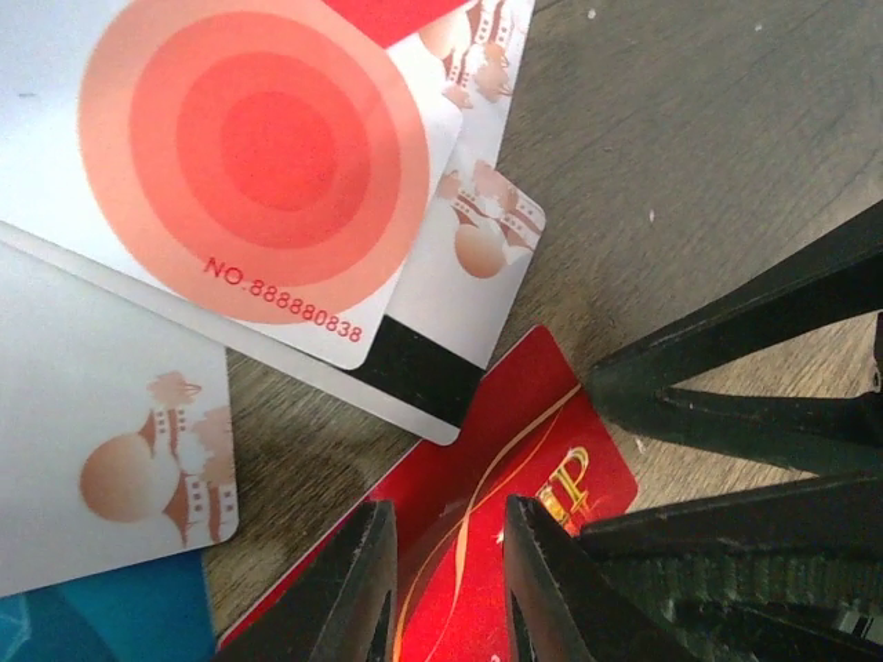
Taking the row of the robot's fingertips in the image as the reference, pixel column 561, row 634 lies below it.
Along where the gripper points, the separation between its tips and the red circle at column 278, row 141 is 0.019m.
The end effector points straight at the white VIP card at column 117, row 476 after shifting 0.048m to the left and 0.021m up.
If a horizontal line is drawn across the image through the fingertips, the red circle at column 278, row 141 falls above it.
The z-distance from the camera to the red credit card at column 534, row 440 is 0.118m.
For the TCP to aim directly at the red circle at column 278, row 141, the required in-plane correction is 0.028m to the left and 0.063m up.
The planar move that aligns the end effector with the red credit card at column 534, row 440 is 0.018m to the right and 0.001m up.
